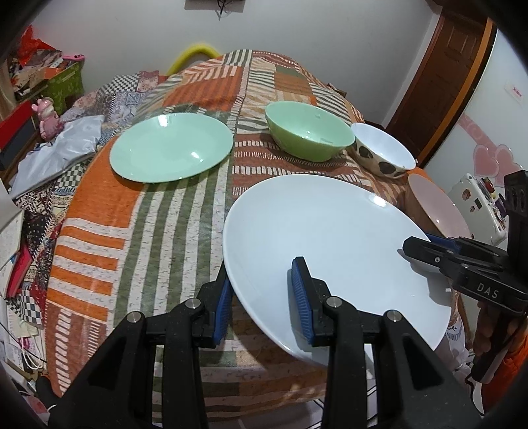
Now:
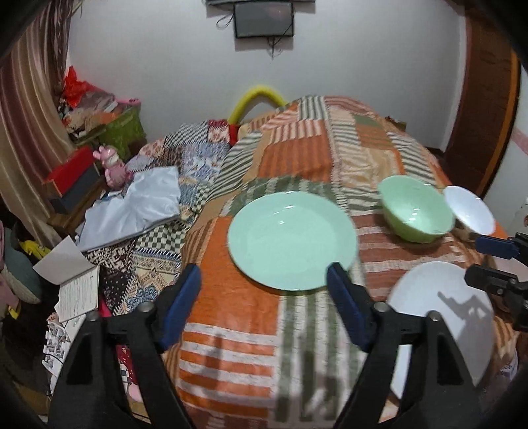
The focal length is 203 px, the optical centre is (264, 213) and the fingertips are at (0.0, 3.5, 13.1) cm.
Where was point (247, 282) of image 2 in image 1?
[117, 182]
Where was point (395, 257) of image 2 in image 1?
[273, 165]
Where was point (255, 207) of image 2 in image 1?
[143, 125]
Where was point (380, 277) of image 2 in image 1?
[248, 179]
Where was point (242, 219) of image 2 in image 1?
[128, 134]
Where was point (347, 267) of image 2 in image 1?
[213, 166]
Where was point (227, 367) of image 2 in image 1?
[80, 258]
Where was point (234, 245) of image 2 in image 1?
[114, 152]
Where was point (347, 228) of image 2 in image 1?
[225, 138]
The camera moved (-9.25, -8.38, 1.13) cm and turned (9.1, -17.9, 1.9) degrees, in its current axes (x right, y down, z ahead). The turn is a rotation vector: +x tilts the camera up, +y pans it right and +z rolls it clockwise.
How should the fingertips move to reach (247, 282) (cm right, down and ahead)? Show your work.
In image 1: (117, 182)
Lens distortion: too large to triangulate
Depth: about 24.3 cm
Right of the camera: about -2.2 cm
Down from the camera: about 8.7 cm
Offset = (right, down, depth) - fingertips = (-2.2, 8.7, 24.3) - (0.0, 3.5, 13.1) = (-2.2, 5.2, 11.2) cm
Between the fingers? no
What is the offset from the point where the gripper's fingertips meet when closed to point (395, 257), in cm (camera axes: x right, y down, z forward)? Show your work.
In image 1: (273, 165)
Lens distortion: too large to triangulate
Depth: about 23.7 cm
Right of the camera: about 18.4 cm
Down from the camera: about 6.2 cm
Offset = (right, down, depth) - fingertips = (18.4, 6.2, 23.7) - (0.0, 3.5, 13.1) = (18.4, 2.7, 10.6) cm
Between the fingers? no
